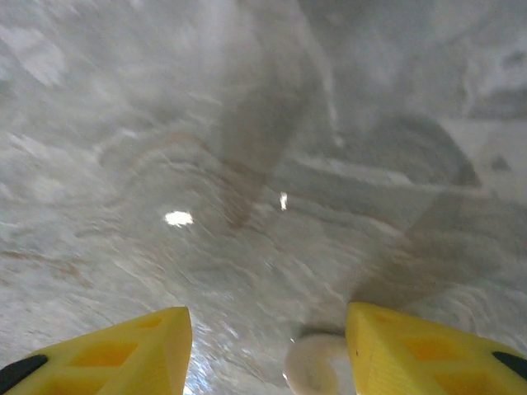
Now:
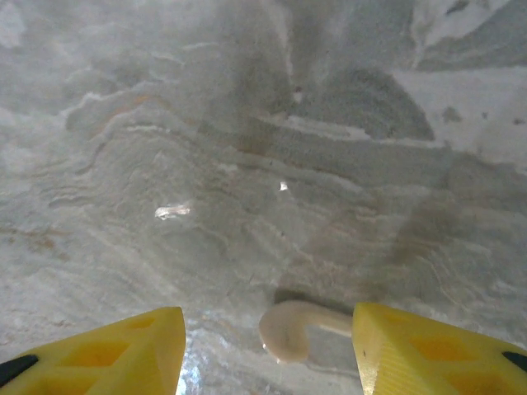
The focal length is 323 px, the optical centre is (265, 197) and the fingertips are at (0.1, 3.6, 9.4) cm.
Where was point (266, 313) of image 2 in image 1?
[291, 349]
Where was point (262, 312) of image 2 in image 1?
[287, 348]
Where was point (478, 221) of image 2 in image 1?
[522, 268]
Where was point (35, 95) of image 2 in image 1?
[70, 130]
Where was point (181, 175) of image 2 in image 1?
[213, 212]
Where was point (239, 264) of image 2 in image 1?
[266, 300]
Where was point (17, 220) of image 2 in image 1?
[42, 247]
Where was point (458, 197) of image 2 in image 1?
[503, 244]
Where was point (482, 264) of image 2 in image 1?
[524, 312]
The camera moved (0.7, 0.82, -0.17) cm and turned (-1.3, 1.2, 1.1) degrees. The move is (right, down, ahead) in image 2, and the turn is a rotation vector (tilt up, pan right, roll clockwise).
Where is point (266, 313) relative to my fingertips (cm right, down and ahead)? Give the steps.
Same point in image 1: (291, 349)
Lens distortion: small
With the camera's turn undone = (291, 349) rotated by (1.3, -1.2, -1.1) degrees = (287, 339)
Disparity in y = 339 - 313 = 26 px
Pixels from centre = 339 - 197 = 142 px
Depth = (focal length · move down - pixels from centre · move ahead) / disparity = (323 · 0.82 - 142 · (-0.17)) / 26 = (264.86 - (-24.14)) / 26 = 289 / 26 = 11.1 cm
Right of the camera = (x - centre x) · depth / focal length = (266 - 265) · 11.1 / 323 = 0.0 cm
Down from the camera = (y - centre y) · depth / focal length = (313 - 197) · 11.1 / 323 = 4.0 cm
From the fingertips = (right, down, depth) - fingertips = (0.0, 4.0, 11.1) - (0.1, 3.6, 9.4) = (-0.1, 0.4, 1.7) cm
Would closing now pinch that exact spot? maybe
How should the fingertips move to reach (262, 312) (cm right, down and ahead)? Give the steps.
Same point in image 1: (287, 348)
Lens distortion: small
With the camera's turn undone = (287, 348) rotated by (1.3, -1.2, -1.1) degrees = (283, 339)
Disparity in y = 339 - 312 = 27 px
Pixels from centre = 339 - 197 = 142 px
Depth = (focal length · move down - pixels from centre · move ahead) / disparity = (323 · 0.82 - 142 · (-0.17)) / 27 = (264.86 - (-24.14)) / 27 = 289 / 27 = 10.7 cm
Right of the camera = (x - centre x) · depth / focal length = (262 - 265) · 10.7 / 323 = -0.1 cm
Down from the camera = (y - centre y) · depth / focal length = (312 - 197) · 10.7 / 323 = 3.8 cm
From the fingertips = (right, down, depth) - fingertips = (-0.1, 3.8, 10.7) - (0.1, 3.6, 9.4) = (-0.2, 0.2, 1.3) cm
Would closing now pinch that exact spot? maybe
